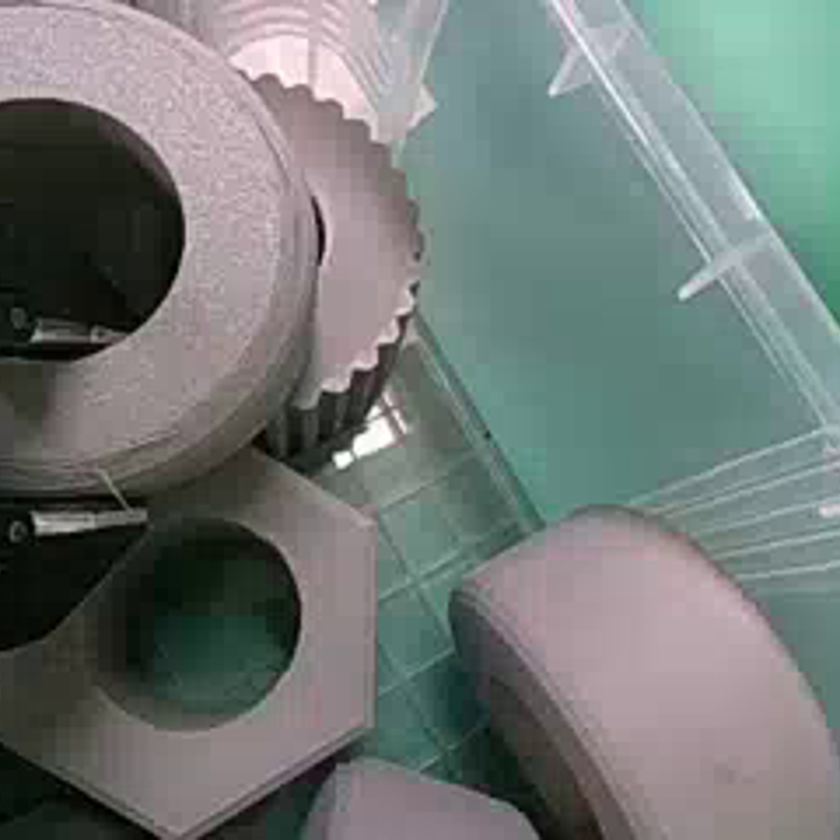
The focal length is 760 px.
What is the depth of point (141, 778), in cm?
16.7
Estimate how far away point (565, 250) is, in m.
0.171
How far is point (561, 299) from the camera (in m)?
0.181
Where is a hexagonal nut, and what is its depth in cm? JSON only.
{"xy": [176, 768], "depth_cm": 16.9}
